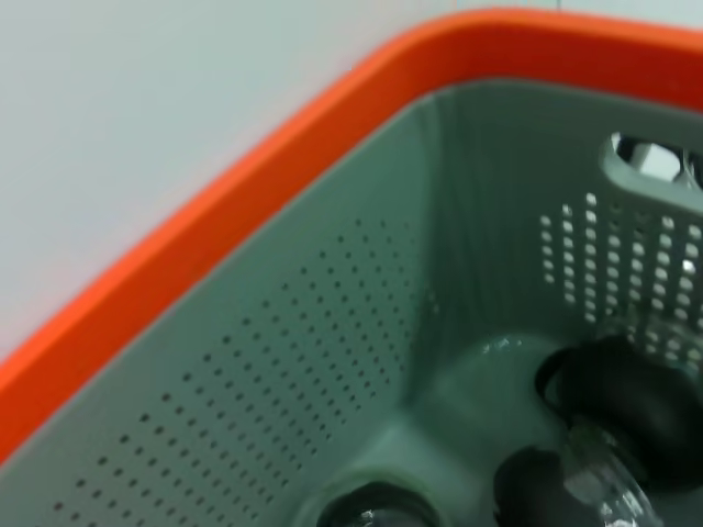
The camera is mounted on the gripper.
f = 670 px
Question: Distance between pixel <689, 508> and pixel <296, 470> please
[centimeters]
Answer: 17.5cm

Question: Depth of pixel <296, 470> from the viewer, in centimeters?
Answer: 31.9cm

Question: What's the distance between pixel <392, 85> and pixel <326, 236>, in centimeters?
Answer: 6.2cm

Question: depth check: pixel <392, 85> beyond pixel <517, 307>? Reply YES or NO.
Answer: NO

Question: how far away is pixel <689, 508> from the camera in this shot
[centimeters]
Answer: 29.4cm

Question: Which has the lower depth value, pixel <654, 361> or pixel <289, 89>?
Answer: pixel <289, 89>

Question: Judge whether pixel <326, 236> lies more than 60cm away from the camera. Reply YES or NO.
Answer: NO

